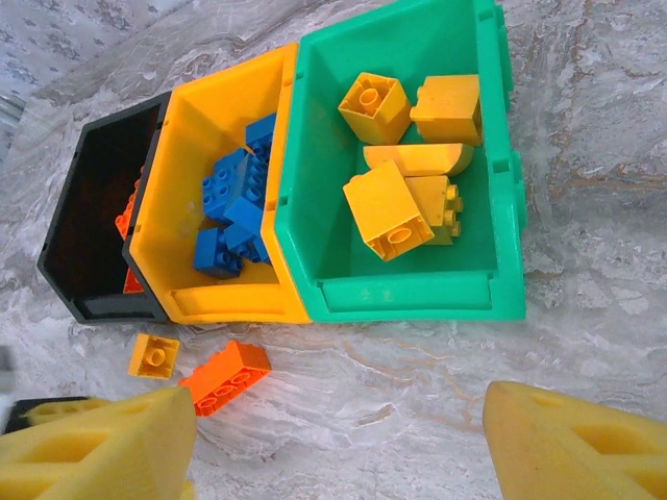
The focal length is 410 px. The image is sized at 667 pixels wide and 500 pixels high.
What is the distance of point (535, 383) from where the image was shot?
8.23 inches

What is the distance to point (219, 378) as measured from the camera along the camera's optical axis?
0.875 ft

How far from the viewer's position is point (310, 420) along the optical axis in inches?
10.26

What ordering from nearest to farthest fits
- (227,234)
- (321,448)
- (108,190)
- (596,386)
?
(596,386), (321,448), (227,234), (108,190)

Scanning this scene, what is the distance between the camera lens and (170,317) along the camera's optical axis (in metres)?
0.298

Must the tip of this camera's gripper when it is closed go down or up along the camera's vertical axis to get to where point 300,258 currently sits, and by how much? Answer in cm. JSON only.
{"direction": "up", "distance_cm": 3.1}

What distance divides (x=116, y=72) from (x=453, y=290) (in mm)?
586

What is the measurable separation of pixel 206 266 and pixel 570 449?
0.273 meters

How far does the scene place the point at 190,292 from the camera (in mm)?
283

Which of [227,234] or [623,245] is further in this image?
[227,234]

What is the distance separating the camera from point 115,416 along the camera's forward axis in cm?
7.6

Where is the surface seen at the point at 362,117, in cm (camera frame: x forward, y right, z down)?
(26.7, 1.8, -8.8)

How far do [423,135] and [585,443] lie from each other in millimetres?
235

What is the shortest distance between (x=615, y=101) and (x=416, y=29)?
125mm

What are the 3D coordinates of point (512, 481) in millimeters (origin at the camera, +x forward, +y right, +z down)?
(81, 36, 47)

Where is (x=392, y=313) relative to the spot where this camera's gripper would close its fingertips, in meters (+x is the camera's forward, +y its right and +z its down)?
(0.129, 0.030, -0.001)

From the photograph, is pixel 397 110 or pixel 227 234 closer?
pixel 397 110

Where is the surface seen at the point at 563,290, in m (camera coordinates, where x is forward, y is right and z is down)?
(0.217, 0.123, 0.021)

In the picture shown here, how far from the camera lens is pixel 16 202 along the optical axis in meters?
0.583

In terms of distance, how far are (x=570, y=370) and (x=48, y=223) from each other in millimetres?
584

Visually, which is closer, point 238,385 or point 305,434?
point 305,434

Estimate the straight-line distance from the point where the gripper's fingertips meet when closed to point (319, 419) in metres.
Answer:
0.180

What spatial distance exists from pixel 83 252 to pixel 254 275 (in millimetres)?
165

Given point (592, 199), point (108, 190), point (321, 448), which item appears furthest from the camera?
point (108, 190)

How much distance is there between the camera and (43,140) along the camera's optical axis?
0.613 metres

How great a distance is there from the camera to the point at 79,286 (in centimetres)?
35.1

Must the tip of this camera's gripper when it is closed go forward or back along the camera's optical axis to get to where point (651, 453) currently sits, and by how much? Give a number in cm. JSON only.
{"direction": "back", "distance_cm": 3.1}
